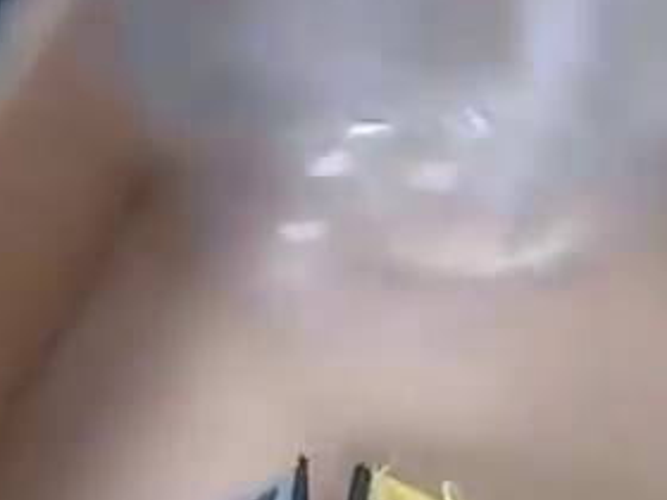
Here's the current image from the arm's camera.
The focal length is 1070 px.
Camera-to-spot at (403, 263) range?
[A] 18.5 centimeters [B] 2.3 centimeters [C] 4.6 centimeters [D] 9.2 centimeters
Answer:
[A]
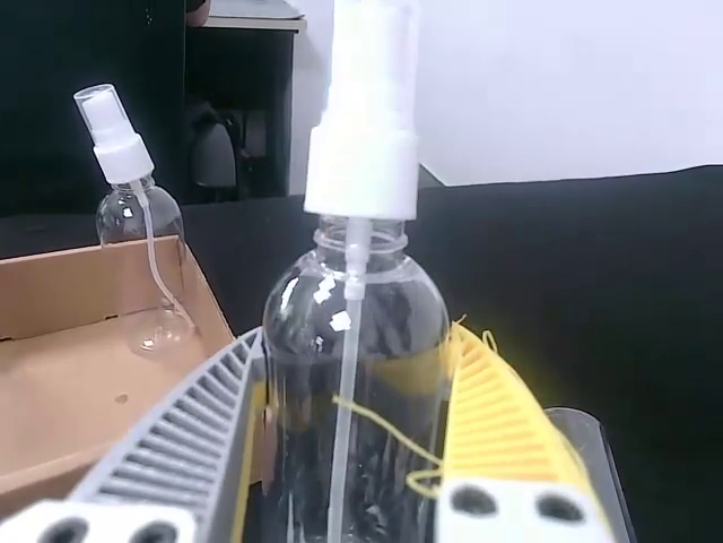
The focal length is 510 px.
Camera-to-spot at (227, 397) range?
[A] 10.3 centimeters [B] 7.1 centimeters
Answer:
[A]
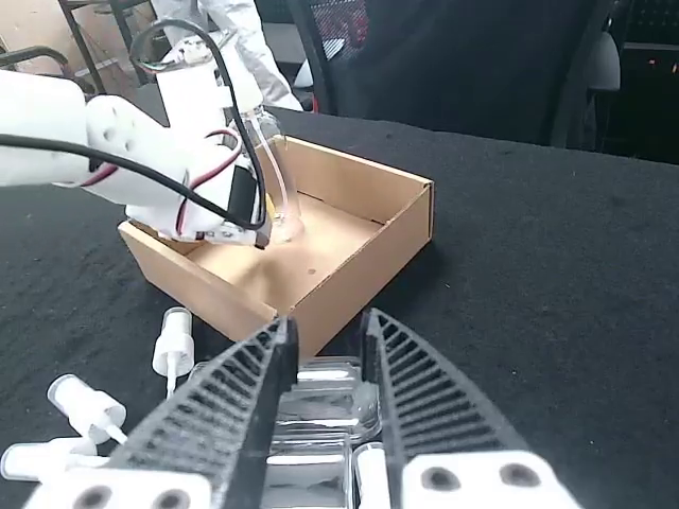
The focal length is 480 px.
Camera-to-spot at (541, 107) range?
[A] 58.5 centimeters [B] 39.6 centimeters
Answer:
[A]
